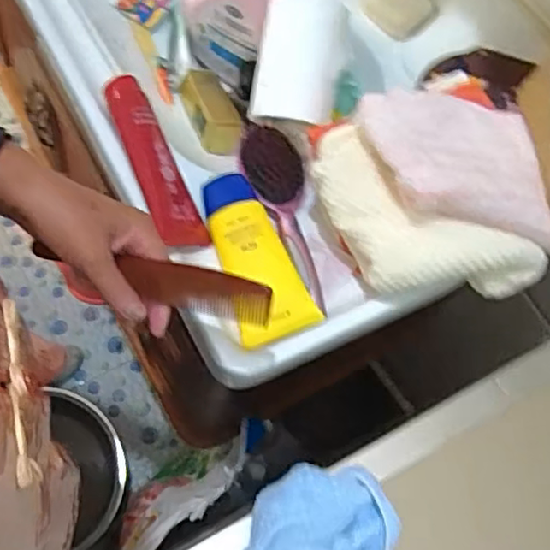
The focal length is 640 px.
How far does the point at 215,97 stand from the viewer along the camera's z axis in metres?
0.78

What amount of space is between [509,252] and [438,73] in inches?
10.59

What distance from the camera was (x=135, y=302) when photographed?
45.8 cm

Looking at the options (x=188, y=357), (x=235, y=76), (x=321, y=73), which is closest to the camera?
(x=321, y=73)

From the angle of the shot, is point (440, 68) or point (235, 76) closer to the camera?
point (440, 68)

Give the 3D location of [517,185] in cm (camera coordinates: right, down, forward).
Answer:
(20.2, -7.6, 58.5)

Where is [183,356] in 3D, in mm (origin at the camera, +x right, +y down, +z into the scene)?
(-148, 127, 981)

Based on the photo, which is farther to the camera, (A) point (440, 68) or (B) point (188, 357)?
(B) point (188, 357)

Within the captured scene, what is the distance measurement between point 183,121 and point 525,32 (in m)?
0.39

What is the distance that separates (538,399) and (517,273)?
0.370 ft

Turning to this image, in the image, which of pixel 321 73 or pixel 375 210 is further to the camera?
pixel 321 73

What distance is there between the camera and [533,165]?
2.027 feet

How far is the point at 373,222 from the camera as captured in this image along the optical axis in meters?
0.58

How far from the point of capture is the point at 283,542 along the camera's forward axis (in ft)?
1.52

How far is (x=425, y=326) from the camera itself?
1.27 m

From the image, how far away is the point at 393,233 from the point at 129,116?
280 mm

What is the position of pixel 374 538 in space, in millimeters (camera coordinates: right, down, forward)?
(72, 202, 500)

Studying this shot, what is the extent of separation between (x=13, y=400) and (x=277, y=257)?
1.176 ft

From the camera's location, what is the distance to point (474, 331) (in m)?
1.25

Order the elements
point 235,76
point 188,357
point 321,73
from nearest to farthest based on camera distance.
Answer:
point 321,73, point 235,76, point 188,357

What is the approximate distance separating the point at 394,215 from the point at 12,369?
0.39 m

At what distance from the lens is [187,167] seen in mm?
686

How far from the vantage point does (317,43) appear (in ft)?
2.37
